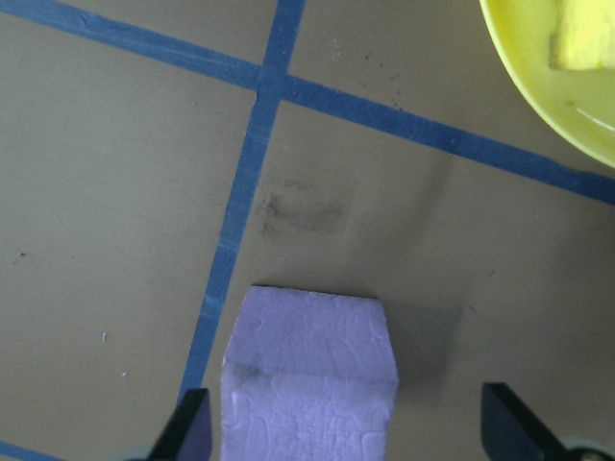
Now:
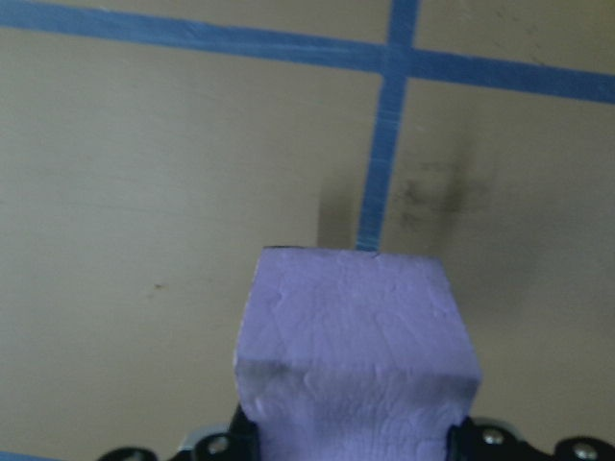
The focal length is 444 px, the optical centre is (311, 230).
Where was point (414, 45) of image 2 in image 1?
[288, 71]
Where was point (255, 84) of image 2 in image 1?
[138, 78]
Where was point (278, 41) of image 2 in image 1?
[164, 43]
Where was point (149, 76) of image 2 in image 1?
[39, 51]
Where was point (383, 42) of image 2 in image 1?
[260, 63]
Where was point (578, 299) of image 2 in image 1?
[416, 330]
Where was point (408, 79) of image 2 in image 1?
[280, 100]
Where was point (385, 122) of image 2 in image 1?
[255, 136]
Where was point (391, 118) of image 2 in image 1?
[261, 133]
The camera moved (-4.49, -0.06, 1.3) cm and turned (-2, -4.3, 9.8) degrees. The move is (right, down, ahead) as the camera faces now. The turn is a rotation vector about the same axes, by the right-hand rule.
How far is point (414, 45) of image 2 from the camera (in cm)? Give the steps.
In image 1: (288, 71)
Lens distortion: small
With the camera's turn undone = (288, 71) rotated by (2, 4.3, -9.8) degrees = (293, 57)
Parallax in x = 293 − 414 = -121 px
Pixels from centre = 293 − 311 = -18 px
Depth = (focal length × move right − pixels from centre × move ahead) ÷ parallax = (444 × (-4.49) − (-18) × 1.3) ÷ (-121) = (-1993.56 − (-23.4)) ÷ (-121) = -1970.16 ÷ (-121) = 16.3 cm
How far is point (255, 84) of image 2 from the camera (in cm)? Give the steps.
In image 1: (138, 78)
Lens distortion: small
With the camera's turn undone = (138, 78) rotated by (2, 4.3, -9.8) degrees = (150, 94)
Parallax in x = 150 − 255 = -105 px
Pixels from centre = 150 − 311 = -161 px
Depth = (focal length × move right − pixels from centre × move ahead) ÷ parallax = (444 × (-4.49) − (-161) × 1.3) ÷ (-105) = (-1993.56 − (-209.3)) ÷ (-105) = -1784.26 ÷ (-105) = 17.0 cm
